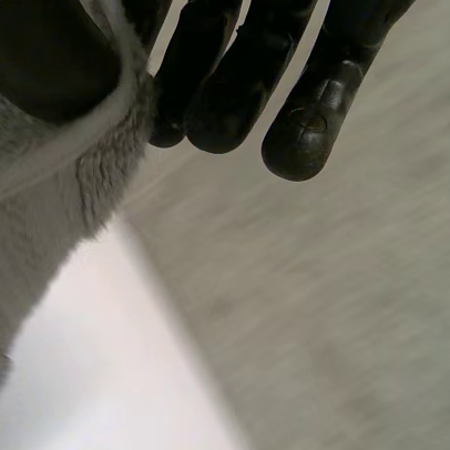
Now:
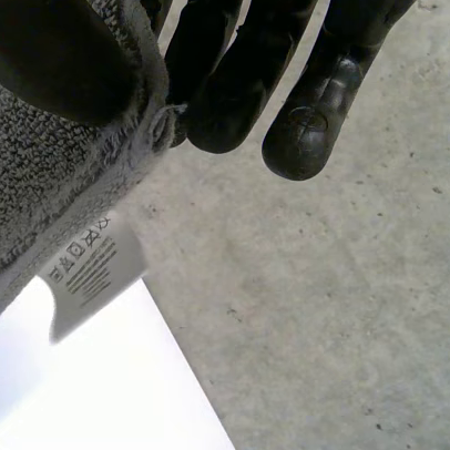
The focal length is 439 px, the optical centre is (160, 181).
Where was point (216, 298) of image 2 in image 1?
[309, 424]
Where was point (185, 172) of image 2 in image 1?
[260, 261]
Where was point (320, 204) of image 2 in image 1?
[441, 303]
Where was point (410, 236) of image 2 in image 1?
out of view
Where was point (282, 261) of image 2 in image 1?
[395, 376]
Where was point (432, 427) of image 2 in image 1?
out of view
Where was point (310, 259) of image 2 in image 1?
[435, 376]
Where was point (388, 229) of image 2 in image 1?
out of view
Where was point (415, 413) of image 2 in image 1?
out of view
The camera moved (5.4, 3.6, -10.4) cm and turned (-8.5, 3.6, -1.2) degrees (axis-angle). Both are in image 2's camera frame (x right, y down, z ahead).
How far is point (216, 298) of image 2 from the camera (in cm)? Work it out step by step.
In image 1: (309, 424)
Lens distortion: small
Corrected for the turn = (309, 424) rotated by (8.5, -3.6, 1.2) degrees = (266, 344)
Disparity in x = 266 - 216 = 50 px
Pixels from centre = 266 - 160 = 106 px
Depth = (focal length · move right - pixels from centre · move ahead) / disparity = (439 · 5.4 - 106 · (-10.4)) / 50 = (2370.6 - (-1102.4)) / 50 = 3473 / 50 = 69.5 cm
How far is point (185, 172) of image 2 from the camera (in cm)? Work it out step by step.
In image 1: (260, 261)
Lens distortion: small
Corrected for the turn = (260, 261) rotated by (8.5, -3.6, 1.2) degrees = (229, 196)
Disparity in x = 229 - 185 = 44 px
Pixels from centre = 229 - 160 = 69 px
Depth = (focal length · move right - pixels from centre · move ahead) / disparity = (439 · 5.4 - 69 · (-10.4)) / 44 = (2370.6 - (-717.6)) / 44 = 3088.2 / 44 = 70.2 cm
